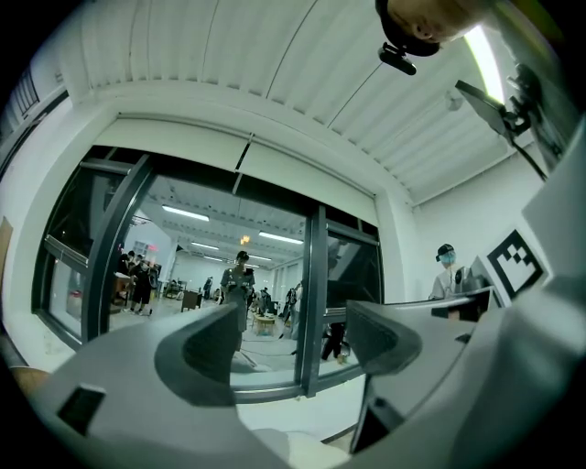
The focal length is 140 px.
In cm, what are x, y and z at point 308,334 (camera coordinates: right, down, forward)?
(12.4, 76.1, 93.4)

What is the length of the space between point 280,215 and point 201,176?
2087mm

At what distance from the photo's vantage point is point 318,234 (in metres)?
1.198

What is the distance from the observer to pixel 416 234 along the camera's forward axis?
1692 millimetres

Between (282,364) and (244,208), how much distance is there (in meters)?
3.111

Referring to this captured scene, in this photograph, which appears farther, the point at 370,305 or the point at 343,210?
the point at 343,210

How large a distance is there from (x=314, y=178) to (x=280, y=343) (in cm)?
346.3

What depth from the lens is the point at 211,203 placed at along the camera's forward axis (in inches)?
111.65

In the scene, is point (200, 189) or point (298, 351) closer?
point (298, 351)

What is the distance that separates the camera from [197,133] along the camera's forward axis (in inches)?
36.35

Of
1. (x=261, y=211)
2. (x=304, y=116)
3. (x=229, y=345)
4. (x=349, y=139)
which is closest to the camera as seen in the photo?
(x=229, y=345)

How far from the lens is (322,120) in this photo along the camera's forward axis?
3.896 ft

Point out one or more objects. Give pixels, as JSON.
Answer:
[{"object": "white seat", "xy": [275, 451]}]

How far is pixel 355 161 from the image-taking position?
54.39 inches

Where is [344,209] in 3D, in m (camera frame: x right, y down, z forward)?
(0.546, -0.286, 1.366)

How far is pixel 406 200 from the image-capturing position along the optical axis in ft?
6.101

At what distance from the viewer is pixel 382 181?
1565mm

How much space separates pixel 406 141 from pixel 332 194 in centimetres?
119.6
